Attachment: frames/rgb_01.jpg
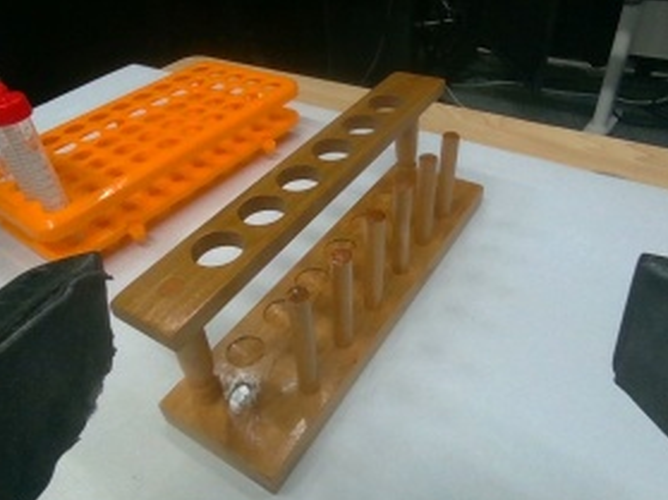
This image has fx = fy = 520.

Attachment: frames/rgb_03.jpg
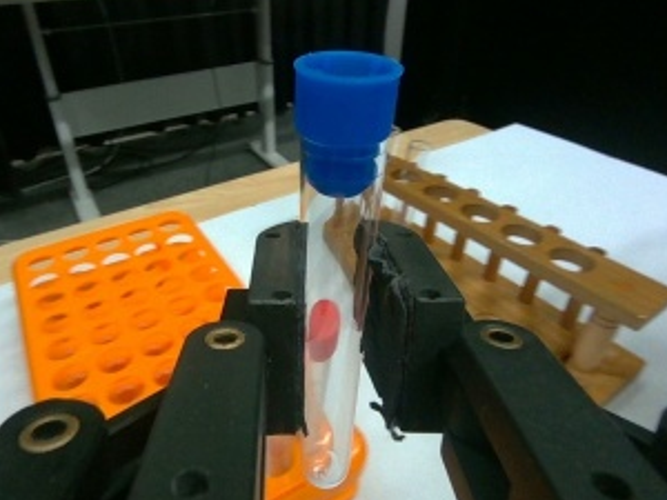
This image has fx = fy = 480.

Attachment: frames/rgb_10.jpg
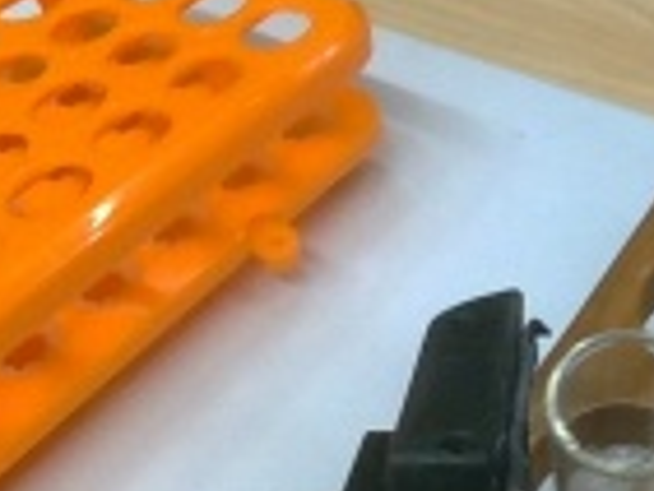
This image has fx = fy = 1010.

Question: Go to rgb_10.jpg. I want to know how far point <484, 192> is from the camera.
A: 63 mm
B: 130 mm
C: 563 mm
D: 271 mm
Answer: D

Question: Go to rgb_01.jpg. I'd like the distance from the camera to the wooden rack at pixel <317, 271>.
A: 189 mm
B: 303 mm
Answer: B

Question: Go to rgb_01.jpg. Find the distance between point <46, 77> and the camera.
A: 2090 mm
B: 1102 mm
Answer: B

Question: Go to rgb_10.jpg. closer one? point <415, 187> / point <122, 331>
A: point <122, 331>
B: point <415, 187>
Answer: A

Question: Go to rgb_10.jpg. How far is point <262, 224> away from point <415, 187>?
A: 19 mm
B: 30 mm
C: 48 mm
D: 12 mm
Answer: C

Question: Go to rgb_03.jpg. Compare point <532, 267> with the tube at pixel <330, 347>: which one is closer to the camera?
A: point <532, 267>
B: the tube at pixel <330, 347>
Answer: B

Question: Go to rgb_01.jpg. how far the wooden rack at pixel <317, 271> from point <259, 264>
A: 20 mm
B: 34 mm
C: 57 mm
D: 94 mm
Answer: D

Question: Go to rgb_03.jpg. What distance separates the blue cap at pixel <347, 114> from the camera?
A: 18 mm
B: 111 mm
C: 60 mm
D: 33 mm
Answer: C

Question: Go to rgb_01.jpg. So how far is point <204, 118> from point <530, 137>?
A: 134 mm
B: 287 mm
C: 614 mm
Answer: B

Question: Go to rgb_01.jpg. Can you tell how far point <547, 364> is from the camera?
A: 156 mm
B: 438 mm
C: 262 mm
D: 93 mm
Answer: C

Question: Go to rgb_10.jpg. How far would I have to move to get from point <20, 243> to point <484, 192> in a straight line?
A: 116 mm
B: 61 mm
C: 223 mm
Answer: A

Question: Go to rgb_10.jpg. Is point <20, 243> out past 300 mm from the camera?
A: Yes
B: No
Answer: B

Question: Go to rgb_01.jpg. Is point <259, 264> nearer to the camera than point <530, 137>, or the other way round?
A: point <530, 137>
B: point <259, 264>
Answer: B

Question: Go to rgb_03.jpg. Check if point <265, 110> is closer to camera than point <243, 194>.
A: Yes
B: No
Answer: B

